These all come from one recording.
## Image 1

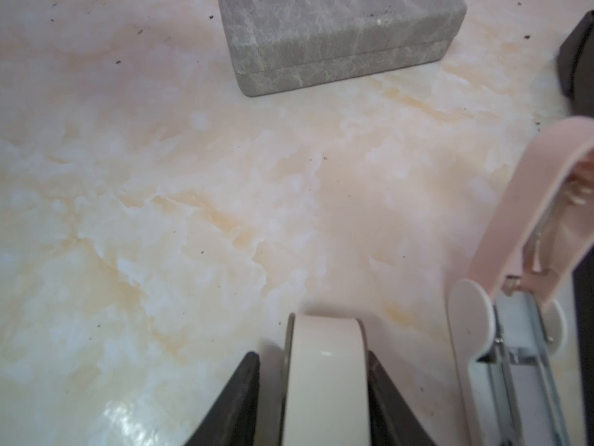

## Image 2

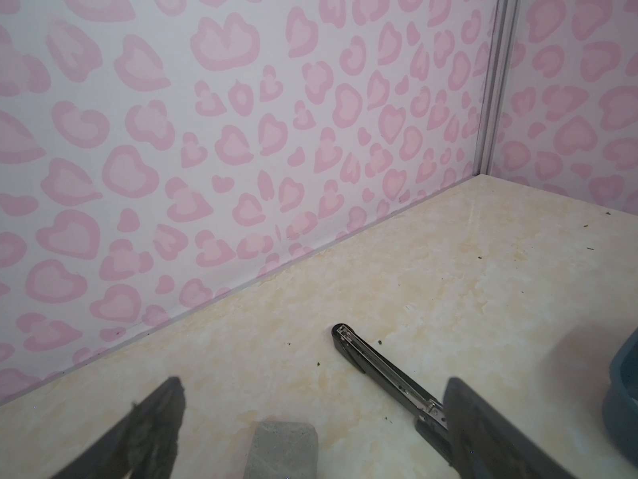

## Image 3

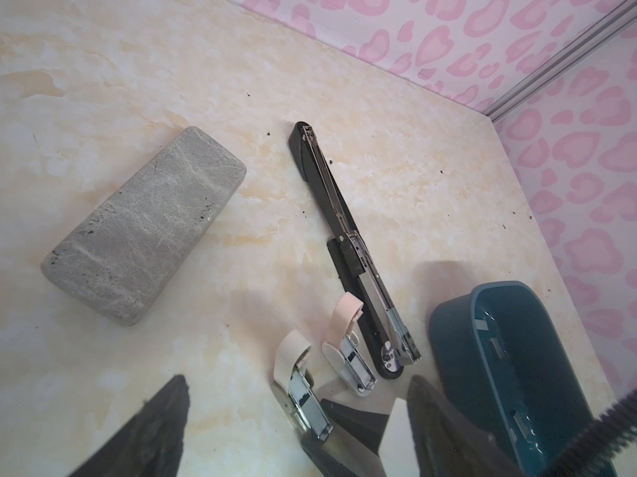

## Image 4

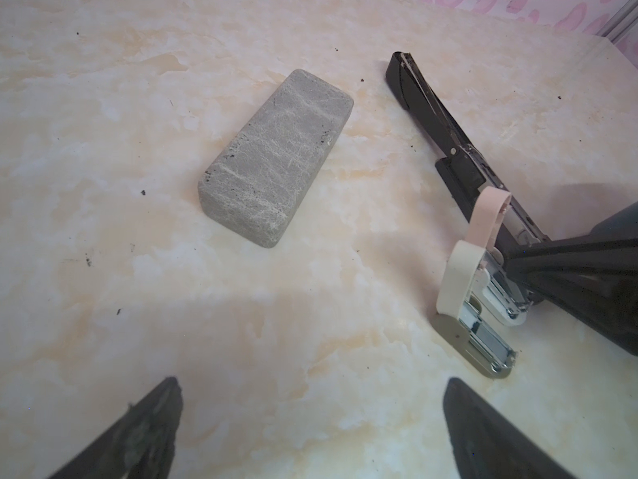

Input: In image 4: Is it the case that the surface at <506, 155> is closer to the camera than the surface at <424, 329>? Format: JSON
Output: {"answer": false}
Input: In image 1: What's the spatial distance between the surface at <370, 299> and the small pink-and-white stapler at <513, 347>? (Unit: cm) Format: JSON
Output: {"answer_cm": 5.1}
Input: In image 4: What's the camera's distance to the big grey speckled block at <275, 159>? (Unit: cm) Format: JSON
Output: {"answer_cm": 20.5}
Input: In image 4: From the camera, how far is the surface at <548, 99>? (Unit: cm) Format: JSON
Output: {"answer_cm": 42.0}
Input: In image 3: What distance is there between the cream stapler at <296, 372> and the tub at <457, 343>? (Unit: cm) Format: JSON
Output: {"answer_cm": 18.9}
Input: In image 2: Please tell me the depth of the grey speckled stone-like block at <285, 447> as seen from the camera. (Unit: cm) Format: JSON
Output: {"answer_cm": 26.5}
